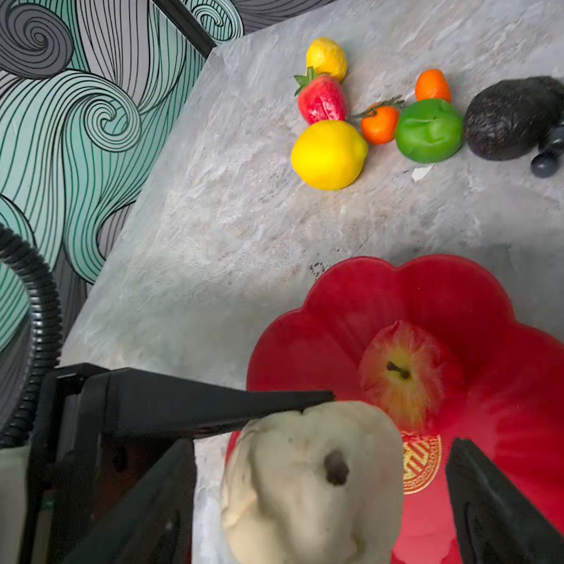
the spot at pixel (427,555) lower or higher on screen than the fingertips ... Lower.
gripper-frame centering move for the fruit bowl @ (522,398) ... Right 0.128 m / down 0.087 m.
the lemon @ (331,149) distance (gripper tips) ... 0.308 m.
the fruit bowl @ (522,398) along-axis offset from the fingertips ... 0.098 m.
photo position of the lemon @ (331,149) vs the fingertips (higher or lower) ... Higher.
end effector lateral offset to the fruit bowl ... Right 0.128 m.
